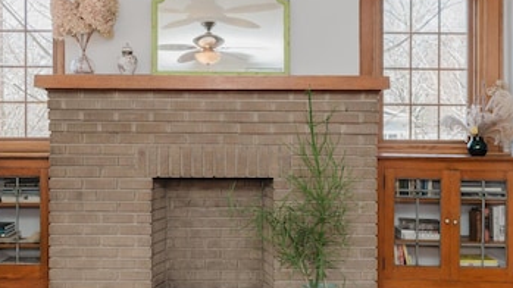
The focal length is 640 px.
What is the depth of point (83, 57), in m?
3.975
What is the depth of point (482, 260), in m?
4.176
